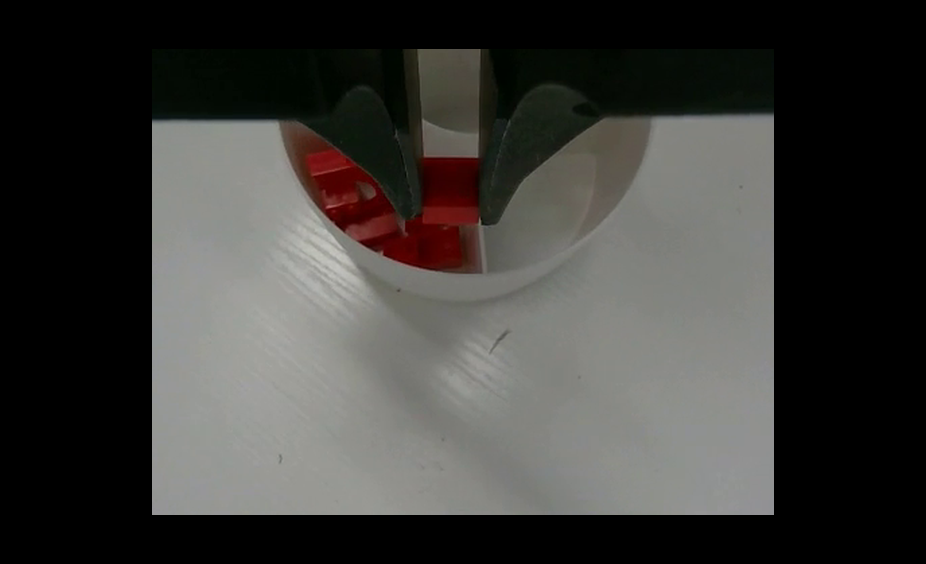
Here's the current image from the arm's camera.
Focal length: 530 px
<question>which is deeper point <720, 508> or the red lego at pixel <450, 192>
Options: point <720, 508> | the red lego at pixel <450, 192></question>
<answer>point <720, 508></answer>
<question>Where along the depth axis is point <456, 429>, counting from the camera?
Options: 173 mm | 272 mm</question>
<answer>272 mm</answer>
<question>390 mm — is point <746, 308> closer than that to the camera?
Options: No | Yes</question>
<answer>Yes</answer>
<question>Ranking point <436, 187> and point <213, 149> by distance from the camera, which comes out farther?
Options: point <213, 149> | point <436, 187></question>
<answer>point <213, 149></answer>
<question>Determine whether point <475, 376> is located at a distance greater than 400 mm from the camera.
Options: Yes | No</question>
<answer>No</answer>
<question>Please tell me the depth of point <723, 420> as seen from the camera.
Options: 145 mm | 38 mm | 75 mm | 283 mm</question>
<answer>283 mm</answer>
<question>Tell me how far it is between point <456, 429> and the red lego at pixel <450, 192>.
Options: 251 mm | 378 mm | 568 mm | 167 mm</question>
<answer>167 mm</answer>
